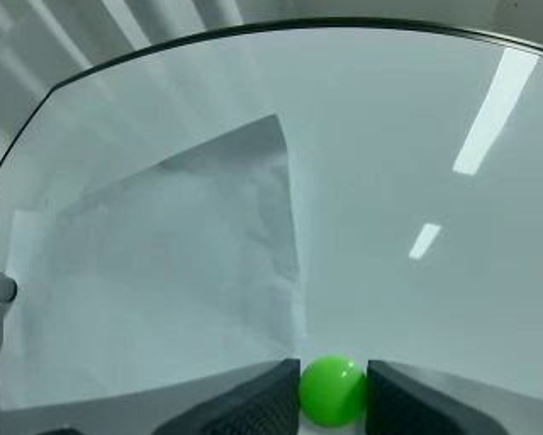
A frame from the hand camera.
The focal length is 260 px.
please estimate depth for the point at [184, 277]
147 millimetres
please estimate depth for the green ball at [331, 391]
94 millimetres
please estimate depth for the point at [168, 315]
139 millimetres
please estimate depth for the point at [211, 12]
556 millimetres
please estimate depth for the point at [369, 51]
194 millimetres
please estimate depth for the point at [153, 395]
133 millimetres
